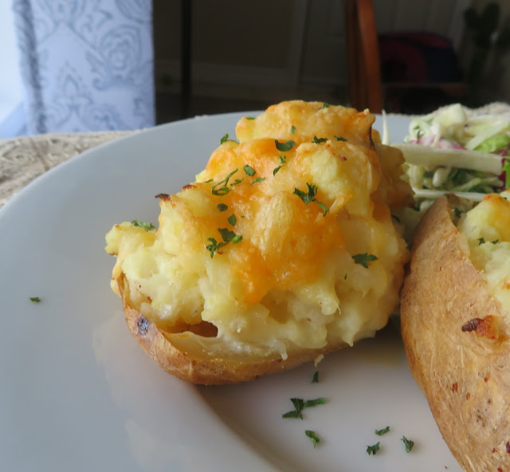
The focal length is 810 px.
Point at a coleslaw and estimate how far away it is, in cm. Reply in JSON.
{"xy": [457, 155], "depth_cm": 29.8}
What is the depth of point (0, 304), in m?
0.215
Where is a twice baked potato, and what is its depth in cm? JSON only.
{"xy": [268, 249], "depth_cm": 20.1}
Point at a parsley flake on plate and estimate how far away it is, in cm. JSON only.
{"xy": [302, 406], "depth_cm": 21.2}
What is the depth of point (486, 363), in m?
0.188
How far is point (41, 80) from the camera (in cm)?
44.4
